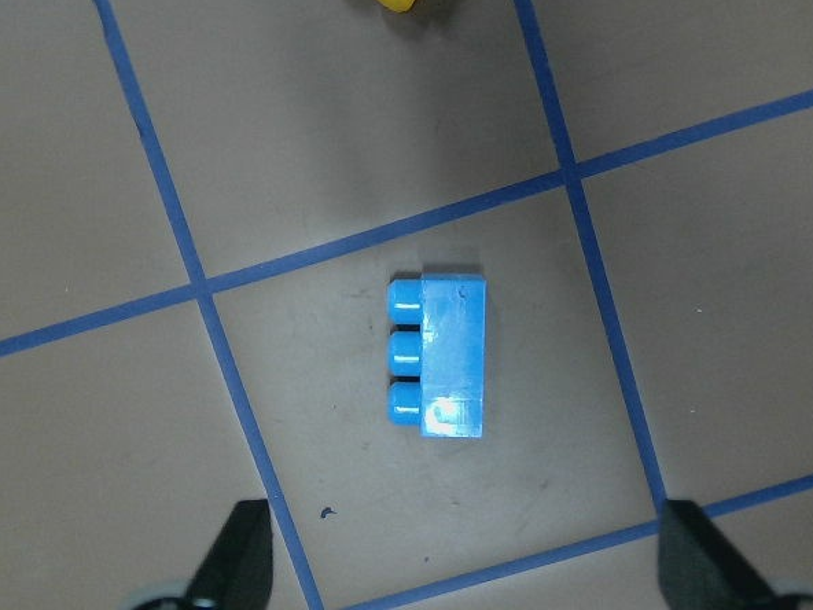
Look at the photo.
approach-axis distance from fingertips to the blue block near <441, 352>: 21.2cm
